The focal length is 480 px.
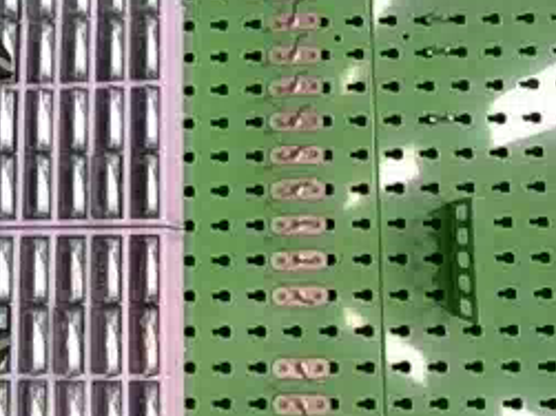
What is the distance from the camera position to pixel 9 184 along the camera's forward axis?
0.514 meters

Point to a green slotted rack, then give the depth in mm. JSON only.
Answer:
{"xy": [461, 260], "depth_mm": 662}

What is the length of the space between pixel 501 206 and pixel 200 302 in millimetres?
445

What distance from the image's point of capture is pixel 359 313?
0.686 metres

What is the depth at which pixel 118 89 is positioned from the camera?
535mm

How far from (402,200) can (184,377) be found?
1.295 ft

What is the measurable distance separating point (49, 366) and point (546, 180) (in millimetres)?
696

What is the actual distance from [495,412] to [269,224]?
1.309ft

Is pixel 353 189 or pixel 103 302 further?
pixel 353 189

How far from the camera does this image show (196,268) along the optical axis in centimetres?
67.4

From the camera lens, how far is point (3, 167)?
514 mm

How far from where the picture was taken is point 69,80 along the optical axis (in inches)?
21.12

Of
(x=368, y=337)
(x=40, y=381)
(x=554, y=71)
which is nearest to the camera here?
(x=40, y=381)

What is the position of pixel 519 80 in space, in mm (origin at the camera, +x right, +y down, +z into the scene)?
(344, -184, 728)

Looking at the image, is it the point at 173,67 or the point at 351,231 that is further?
the point at 351,231

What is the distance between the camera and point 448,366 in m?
0.688

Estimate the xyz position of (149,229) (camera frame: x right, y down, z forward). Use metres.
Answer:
(-0.144, 0.023, 0.523)

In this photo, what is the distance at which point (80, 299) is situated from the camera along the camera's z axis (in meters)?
0.509
